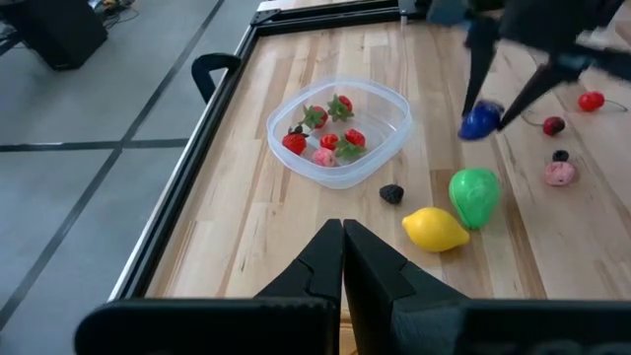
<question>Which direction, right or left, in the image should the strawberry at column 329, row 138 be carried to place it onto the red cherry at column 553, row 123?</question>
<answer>Right</answer>
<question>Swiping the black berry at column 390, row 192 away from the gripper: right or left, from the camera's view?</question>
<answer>Right</answer>
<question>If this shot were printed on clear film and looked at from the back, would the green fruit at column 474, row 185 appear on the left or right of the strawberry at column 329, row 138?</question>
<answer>Left</answer>
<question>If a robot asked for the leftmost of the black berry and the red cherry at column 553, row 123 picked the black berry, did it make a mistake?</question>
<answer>No</answer>
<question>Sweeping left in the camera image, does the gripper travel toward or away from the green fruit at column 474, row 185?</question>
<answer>Away from</answer>
